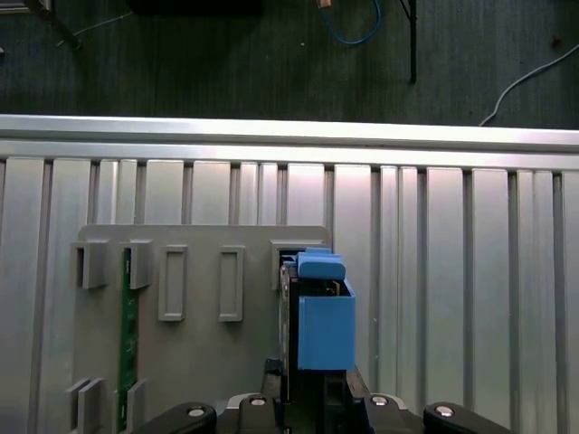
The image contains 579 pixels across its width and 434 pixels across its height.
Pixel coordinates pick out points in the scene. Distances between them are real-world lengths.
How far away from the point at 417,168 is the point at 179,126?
0.207 m

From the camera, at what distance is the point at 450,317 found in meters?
0.300

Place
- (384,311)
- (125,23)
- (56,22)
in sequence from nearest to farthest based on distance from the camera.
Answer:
(384,311) < (56,22) < (125,23)

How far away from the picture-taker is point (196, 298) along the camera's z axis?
0.935 feet

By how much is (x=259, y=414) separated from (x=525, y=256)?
0.297m

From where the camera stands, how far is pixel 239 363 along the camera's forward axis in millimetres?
284

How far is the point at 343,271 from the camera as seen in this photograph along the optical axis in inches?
4.98

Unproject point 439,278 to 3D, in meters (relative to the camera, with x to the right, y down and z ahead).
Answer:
(0.127, 0.048, 0.302)

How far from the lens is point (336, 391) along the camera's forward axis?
12.2 centimetres

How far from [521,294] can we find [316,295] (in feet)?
0.854

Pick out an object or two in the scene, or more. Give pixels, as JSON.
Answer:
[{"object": "disk", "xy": [286, 327]}]

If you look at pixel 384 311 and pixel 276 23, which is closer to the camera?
pixel 384 311

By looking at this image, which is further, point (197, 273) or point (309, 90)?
point (309, 90)

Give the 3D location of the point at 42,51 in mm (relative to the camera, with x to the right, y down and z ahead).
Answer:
(-804, -556, 1152)

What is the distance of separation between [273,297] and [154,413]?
13.1cm

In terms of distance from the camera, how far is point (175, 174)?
0.301 metres

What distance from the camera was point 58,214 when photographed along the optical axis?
297mm

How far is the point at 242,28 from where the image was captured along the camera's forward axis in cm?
117.0
